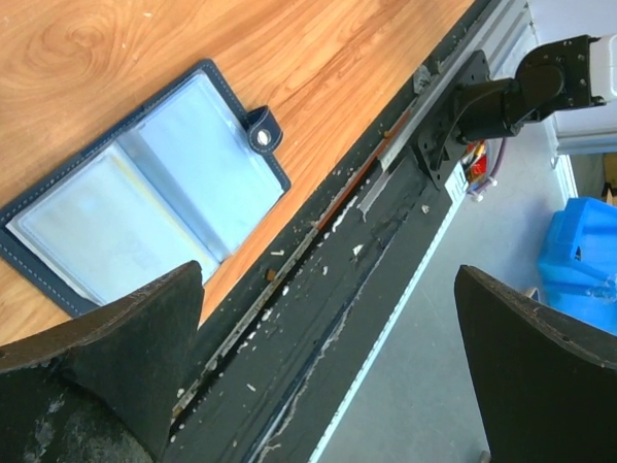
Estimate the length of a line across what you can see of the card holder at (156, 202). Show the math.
Actual size ≈ 16.4 cm
Opposite edges: (41, 290), (274, 117)
Size in the image = √((274 - 41)² + (290 - 117)²) = 290 px
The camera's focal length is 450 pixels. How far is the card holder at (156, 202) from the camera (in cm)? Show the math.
Depth = focal length · actual size / size in the image = 450 · 16.4 / 290 = 25.4 cm
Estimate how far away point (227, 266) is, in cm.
29.4
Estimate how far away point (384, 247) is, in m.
0.42
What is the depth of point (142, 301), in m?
0.10
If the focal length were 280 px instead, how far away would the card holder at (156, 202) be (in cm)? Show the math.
Depth = focal length · actual size / size in the image = 280 · 16.4 / 290 = 15.8 cm
